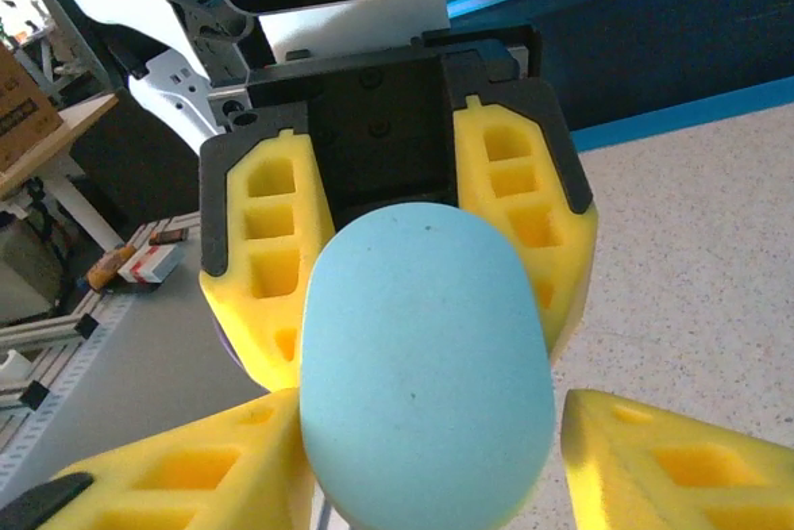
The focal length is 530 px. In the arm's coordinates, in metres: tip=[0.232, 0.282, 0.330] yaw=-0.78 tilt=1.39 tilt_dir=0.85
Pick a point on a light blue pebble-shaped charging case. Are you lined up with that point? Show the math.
Light blue pebble-shaped charging case: pixel (427, 404)
Spot straight below the gripper: (441, 416)
Offset right in the image ≈ 0.002 m
Offset up in the image ≈ -0.008 m (as if seen from straight overhead; perspective puts the point's pixel above the landing spot)
Image right, in the arm's axes = (cos(yaw), sin(yaw)) = (cos(-0.78), sin(-0.78)) = (0.711, -0.703)
Image up, in the arm's axes = (-sin(yaw), cos(yaw)) = (0.703, 0.711)
Move = offset right × image right + offset up × image up = 0.002 × (0.711, -0.703) + (-0.008) × (0.703, 0.711) = (-0.004, -0.007) m
New position = tip + move = (0.232, 0.282) + (-0.004, -0.007) = (0.228, 0.275) m
Distance to move = √((-0.004)² + (-0.007)²) = 0.008 m
Lined up (within 0.02 m)? 0.008 < 0.02, so yes
